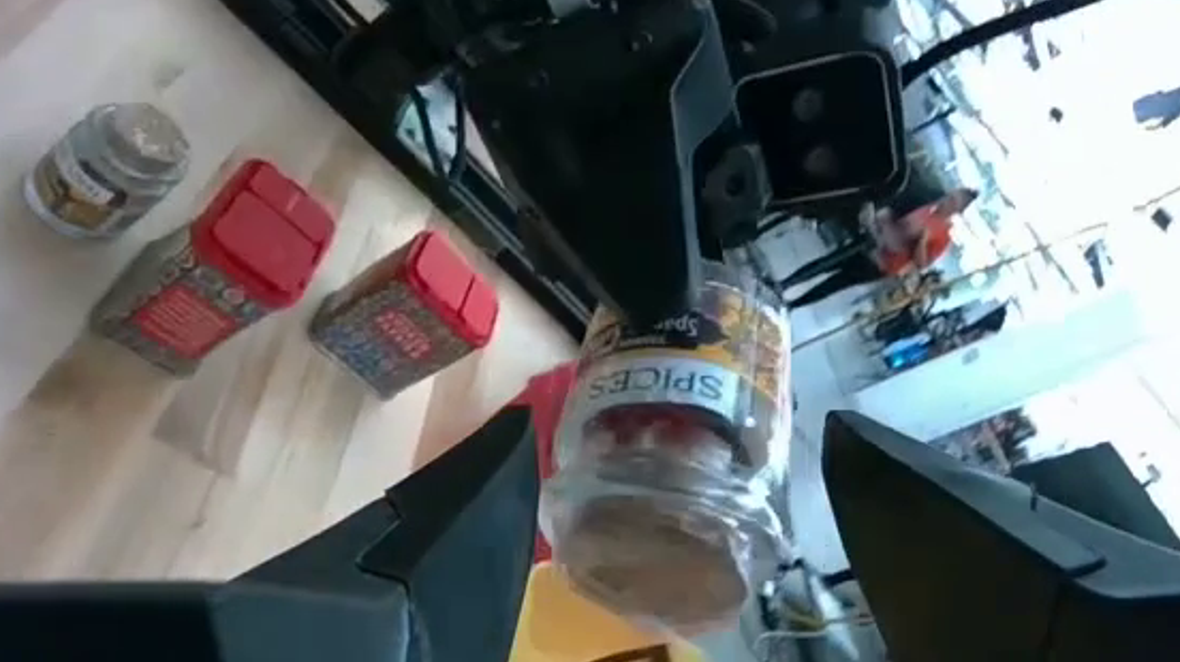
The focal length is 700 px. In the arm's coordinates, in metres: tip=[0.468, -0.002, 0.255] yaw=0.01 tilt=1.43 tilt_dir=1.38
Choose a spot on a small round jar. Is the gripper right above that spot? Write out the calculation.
Small round jar: at (107, 165)
Where the gripper would land: (696, 441)
Gap right in the image ≈ -0.106 m
Gap up in the image ≈ 0.193 m
Image right, in the arm's axes = (cos(yaw), sin(yaw)) = (cos(0.01), sin(0.01)) = (1.000, 0.010)
Image up, in the arm's axes = (-sin(yaw), cos(yaw)) = (-0.010, 1.000)
Move = gap right × image right + gap up × image up = -0.106 × (1.000, 0.010) + 0.193 × (-0.010, 1.000) = (-0.108, 0.192) m
Goal = tip + move = (0.468, -0.002) + (-0.108, 0.192) = (0.360, 0.190) m
Length of the move = √((-0.108)² + 0.192²) = 0.220 m
Lined up (within 0.02 m)? 0.220 ≥ 0.02, so no
